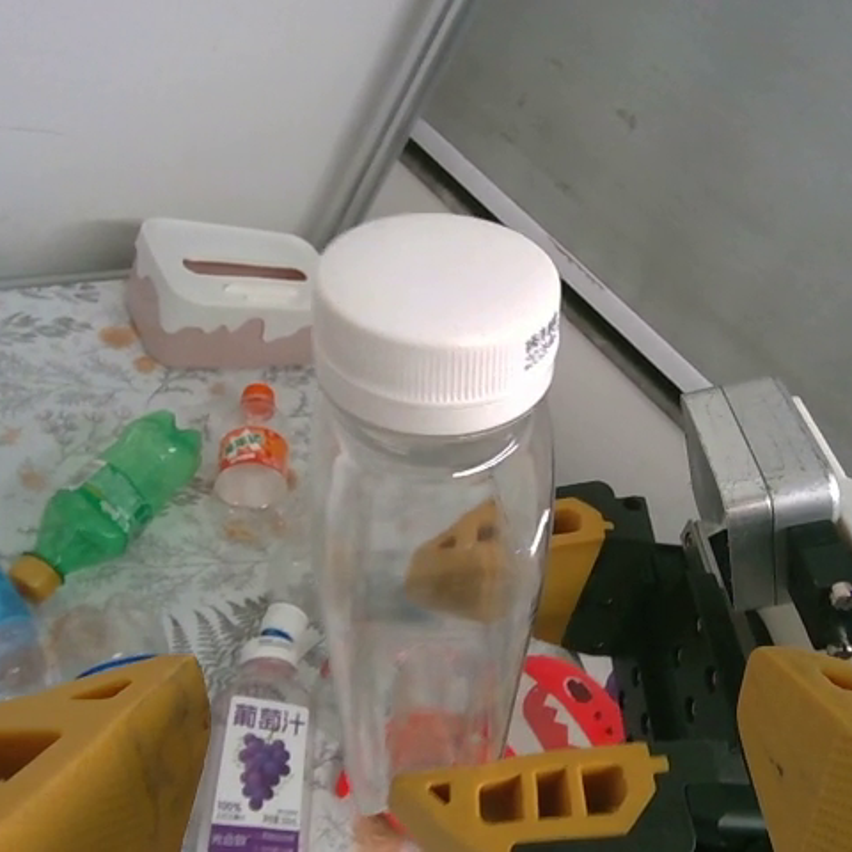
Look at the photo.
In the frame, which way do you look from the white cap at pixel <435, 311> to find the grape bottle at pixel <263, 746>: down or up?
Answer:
down
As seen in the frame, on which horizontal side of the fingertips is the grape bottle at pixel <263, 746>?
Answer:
left
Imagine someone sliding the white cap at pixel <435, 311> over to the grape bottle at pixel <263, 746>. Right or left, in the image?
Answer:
left
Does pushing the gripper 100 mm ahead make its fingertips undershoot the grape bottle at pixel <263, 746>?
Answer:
yep
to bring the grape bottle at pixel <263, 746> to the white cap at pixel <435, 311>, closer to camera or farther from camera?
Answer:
closer
